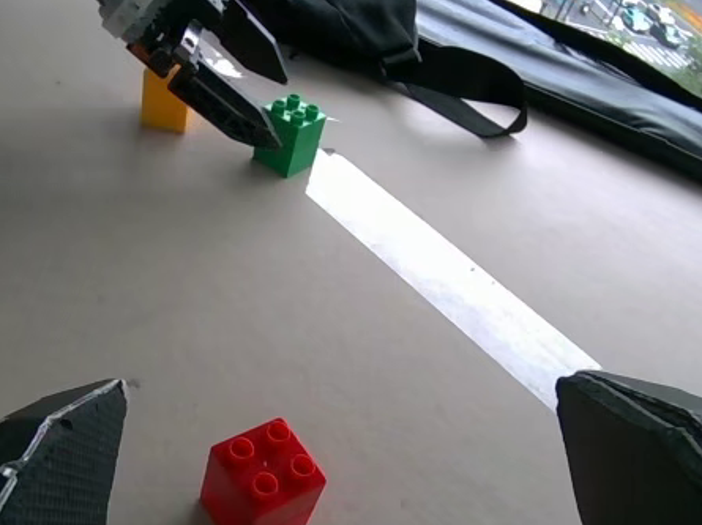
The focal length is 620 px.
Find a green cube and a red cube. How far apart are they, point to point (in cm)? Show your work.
Green cube: pixel (292, 134), depth ~ 37.6 cm
Red cube: pixel (264, 491), depth ~ 19.7 cm
Difference in the image plane ~ 16.8 cm
Depth difference = 37.6 - 19.7 = 17.9 cm
Total distance = sqrt(difference in the image plane**2 + depth difference**2) = sqrt(16.8**2 + 17.9**2) = 24.5 cm
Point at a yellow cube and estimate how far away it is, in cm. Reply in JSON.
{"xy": [166, 103], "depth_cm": 39.4}
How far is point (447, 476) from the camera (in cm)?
25.5
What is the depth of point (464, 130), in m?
0.518
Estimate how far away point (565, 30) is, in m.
0.820
